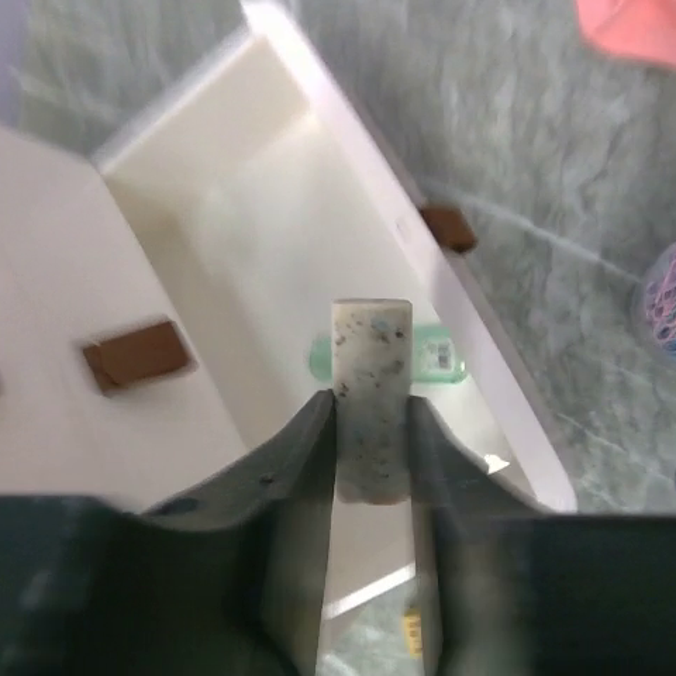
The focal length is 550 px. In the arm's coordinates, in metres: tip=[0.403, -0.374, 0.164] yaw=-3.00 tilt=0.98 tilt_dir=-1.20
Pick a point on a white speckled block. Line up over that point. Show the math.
White speckled block: at (371, 387)
Spot straight below the gripper: (374, 407)
Error right in the image ≈ 0.004 m
Error up in the image ≈ 0.006 m
Image right, in the arm's axes = (cos(yaw), sin(yaw)) = (cos(-3.00), sin(-3.00)) = (-0.990, -0.141)
Image up, in the arm's axes = (-sin(yaw), cos(yaw)) = (0.141, -0.990)
Move = error right · image right + error up · image up = 0.004 · (-0.990, -0.141) + 0.006 · (0.141, -0.990) = (-0.003, -0.007) m
Target = tip + move = (0.403, -0.374) + (-0.003, -0.007) = (0.400, -0.381) m
Length of the move = √((-0.003)² + (-0.007)²) = 0.008 m
Lined up before moving (within 0.02 m)? 0.008 < 0.02, so yes
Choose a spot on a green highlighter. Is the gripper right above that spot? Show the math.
Green highlighter: at (437, 352)
Spot straight below the gripper: (374, 407)
Error right in the image ≈ -0.020 m (as if seen from straight overhead; perspective puts the point's pixel right of the landing spot)
Error up in the image ≈ 0.021 m
Image right, in the arm's axes = (cos(yaw), sin(yaw)) = (cos(-3.00), sin(-3.00)) = (-0.990, -0.141)
Image up, in the arm's axes = (-sin(yaw), cos(yaw)) = (0.141, -0.990)
Move = error right · image right + error up · image up = -0.020 · (-0.990, -0.141) + 0.021 · (0.141, -0.990) = (0.023, -0.018) m
Target = tip + move = (0.403, -0.374) + (0.023, -0.018) = (0.426, -0.392) m
Length of the move = √(0.023² + (-0.018)²) = 0.029 m
Lined up (within 0.02 m)? 0.029 ≥ 0.02, so no
